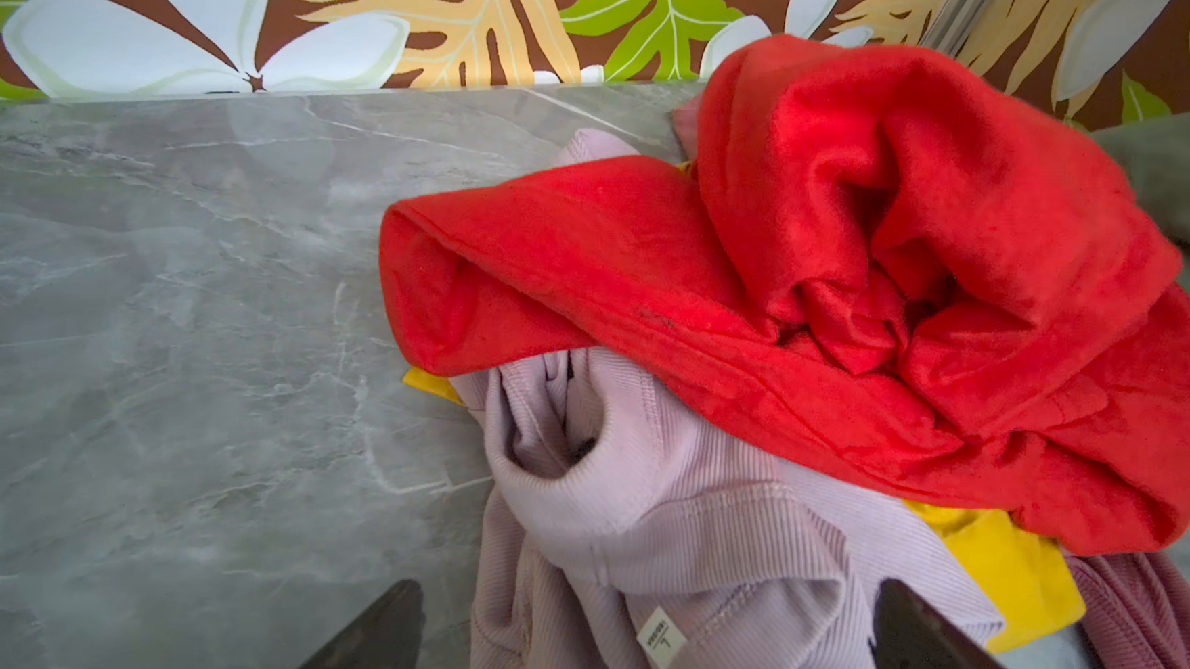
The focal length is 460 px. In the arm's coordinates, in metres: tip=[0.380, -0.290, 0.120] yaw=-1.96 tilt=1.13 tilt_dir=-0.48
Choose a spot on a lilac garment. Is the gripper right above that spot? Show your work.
Lilac garment: at (675, 534)
Where the gripper would land: (608, 650)
Offset right in the picture ≈ 0.017 m
Offset up in the picture ≈ 0.027 m
Picture right, in the arm's axes = (cos(yaw), sin(yaw)) = (cos(-1.96), sin(-1.96)) = (-0.379, -0.925)
Picture up, in the arm's axes = (-sin(yaw), cos(yaw)) = (0.925, -0.379)
Move = offset right × picture right + offset up × picture up = 0.017 × (-0.379, -0.925) + 0.027 × (0.925, -0.379) = (0.019, -0.026) m
New position = tip + move = (0.380, -0.290) + (0.019, -0.026) = (0.399, -0.316) m
Distance to move = √(0.019² + (-0.026)²) = 0.032 m
Lined up (within 0.02 m)? 0.032 ≥ 0.02, so no
